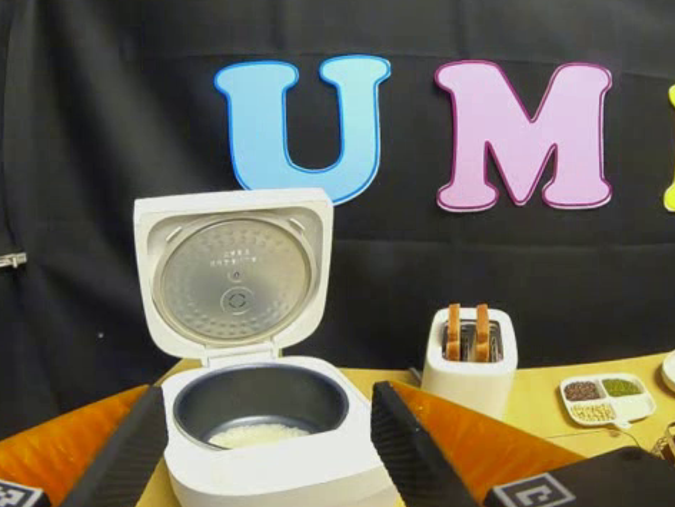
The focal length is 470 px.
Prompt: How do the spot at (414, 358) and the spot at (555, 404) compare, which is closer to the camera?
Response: spot at (555, 404)

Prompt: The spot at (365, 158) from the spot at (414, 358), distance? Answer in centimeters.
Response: 46.4

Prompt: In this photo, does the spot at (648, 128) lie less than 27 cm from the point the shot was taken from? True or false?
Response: False

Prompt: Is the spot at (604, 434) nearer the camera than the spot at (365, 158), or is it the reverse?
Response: spot at (604, 434)

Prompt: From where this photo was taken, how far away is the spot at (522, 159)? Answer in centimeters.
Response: 75.6

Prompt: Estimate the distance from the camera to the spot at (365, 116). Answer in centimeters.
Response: 78.5

